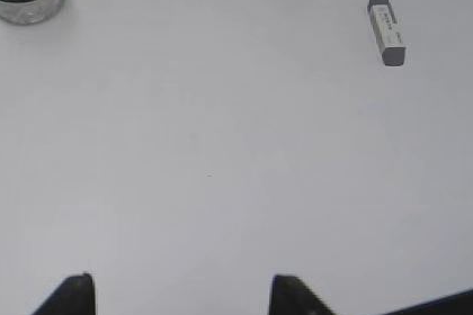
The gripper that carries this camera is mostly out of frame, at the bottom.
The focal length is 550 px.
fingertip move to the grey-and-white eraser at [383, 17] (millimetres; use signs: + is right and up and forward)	164, 25, 355
